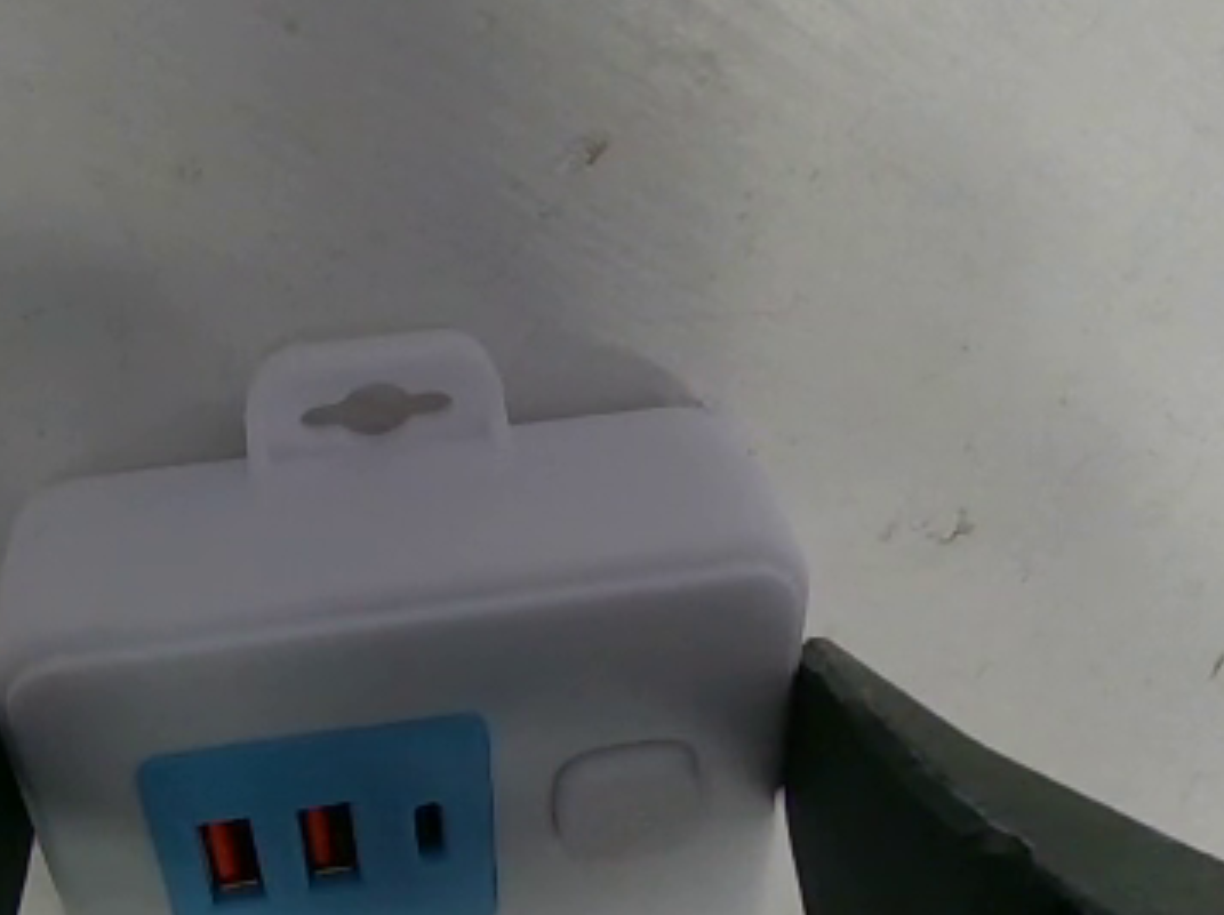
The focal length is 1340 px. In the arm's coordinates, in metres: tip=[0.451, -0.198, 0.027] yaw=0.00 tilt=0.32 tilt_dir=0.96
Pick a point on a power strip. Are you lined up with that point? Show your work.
Power strip: pixel (392, 711)
Going straight down, the gripper lands at: (421, 660)
Error right in the picture ~ -0.005 m
Error up in the picture ~ 0.013 m, after correcting for the viewing angle (in raw pixels, the point is below the landing spot)
Picture right, in the arm's axes = (cos(yaw), sin(yaw)) = (cos(0.00), sin(0.00)) = (1.000, 0.000)
Picture up, in the arm's axes = (-sin(yaw), cos(yaw)) = (0.000, 1.000)
Move = error right * picture right + error up * picture up = -0.005 * (1.000, 0.000) + 0.013 * (0.000, 1.000) = (-0.005, 0.013) m
New position = tip + move = (0.451, -0.198) + (-0.005, 0.013) = (0.446, -0.185) m
Length of the move = sqrt((-0.005)**2 + 0.013**2) = 0.014 m
Lined up (within 0.02 m)? 0.014 < 0.02, so yes
